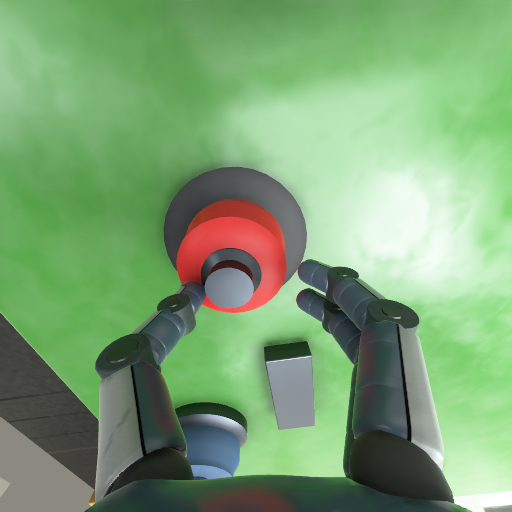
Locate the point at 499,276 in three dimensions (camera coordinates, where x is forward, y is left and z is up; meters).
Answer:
(0.195, -0.238, -0.020)

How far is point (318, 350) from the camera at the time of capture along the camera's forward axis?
0.762ft

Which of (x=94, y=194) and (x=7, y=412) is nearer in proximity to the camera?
(x=94, y=194)

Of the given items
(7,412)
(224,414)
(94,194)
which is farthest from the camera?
(7,412)

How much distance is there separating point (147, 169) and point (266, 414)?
13.24 inches

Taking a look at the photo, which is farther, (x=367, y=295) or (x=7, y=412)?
(x=7, y=412)

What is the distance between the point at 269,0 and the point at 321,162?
9.1cm

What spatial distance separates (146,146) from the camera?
0.455 feet

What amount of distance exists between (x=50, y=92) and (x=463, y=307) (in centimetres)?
39.0

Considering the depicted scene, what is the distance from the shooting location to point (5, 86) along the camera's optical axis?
12.3 centimetres

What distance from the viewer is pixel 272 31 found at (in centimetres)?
11.6

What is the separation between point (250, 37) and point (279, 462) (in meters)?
0.548

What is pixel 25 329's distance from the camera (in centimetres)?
20.6

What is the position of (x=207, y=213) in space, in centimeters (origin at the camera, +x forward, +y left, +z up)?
(12.5, 3.0, 2.7)

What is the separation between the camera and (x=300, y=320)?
0.212 meters

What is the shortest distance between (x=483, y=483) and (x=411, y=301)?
58.5 centimetres

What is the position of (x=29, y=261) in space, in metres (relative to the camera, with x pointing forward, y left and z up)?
(0.173, 0.197, -0.005)

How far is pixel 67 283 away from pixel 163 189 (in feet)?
0.434

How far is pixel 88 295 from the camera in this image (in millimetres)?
190

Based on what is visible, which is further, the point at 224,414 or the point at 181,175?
the point at 224,414

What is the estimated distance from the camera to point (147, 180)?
5.83 inches

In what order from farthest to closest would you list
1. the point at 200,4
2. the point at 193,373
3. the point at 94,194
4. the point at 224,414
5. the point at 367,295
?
the point at 224,414 > the point at 193,373 > the point at 94,194 > the point at 200,4 > the point at 367,295

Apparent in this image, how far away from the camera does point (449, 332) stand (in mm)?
226
